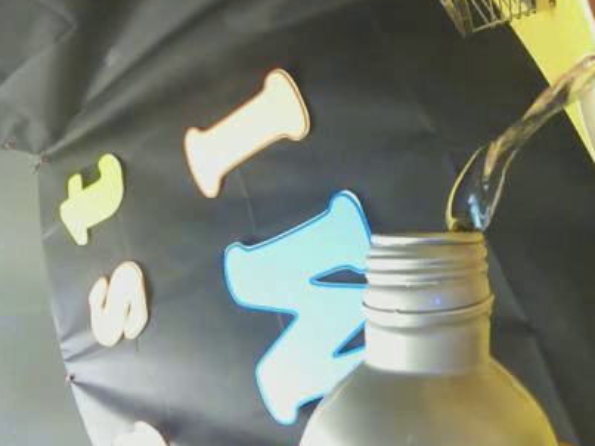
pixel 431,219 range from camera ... 64.0 cm
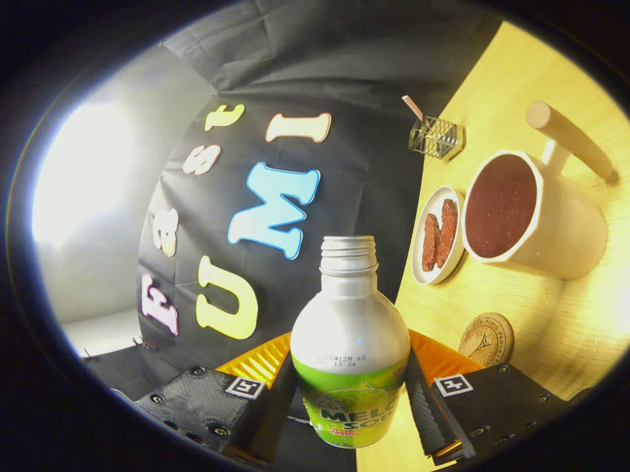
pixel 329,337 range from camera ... 8.4 cm
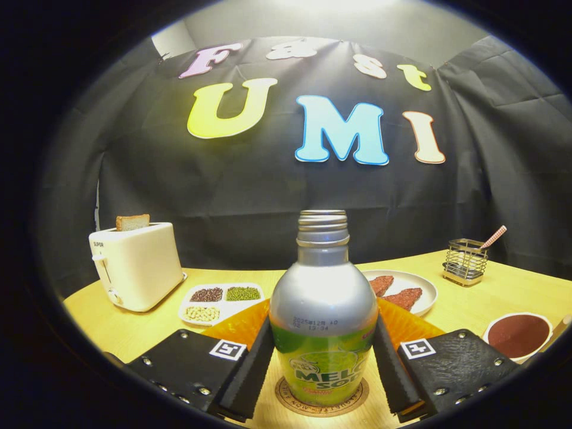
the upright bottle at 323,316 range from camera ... 7.8 cm
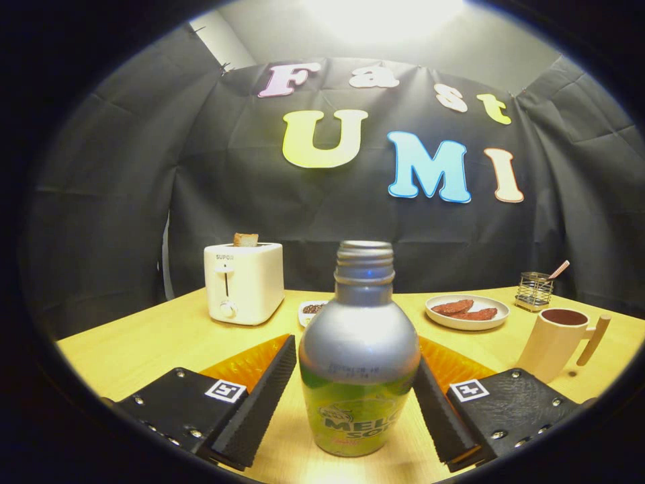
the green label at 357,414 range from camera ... 7.5 cm
